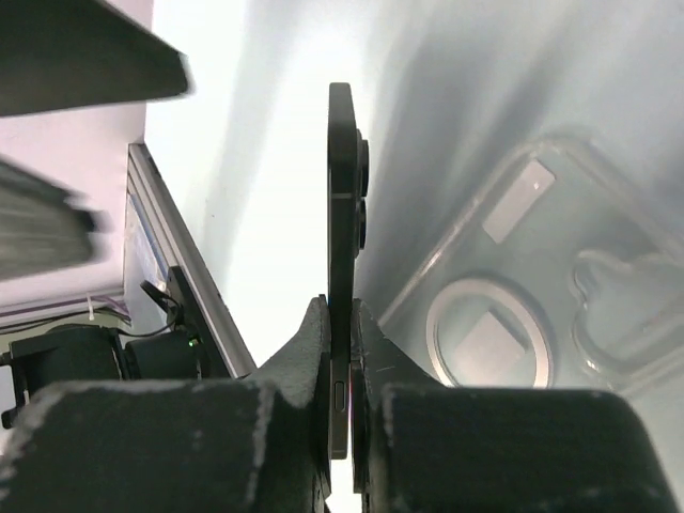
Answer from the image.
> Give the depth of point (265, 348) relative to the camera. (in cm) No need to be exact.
31 cm
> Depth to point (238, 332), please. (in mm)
355 mm
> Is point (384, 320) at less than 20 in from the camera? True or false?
True
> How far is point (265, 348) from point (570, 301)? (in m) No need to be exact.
0.23 m
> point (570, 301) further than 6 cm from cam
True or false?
True
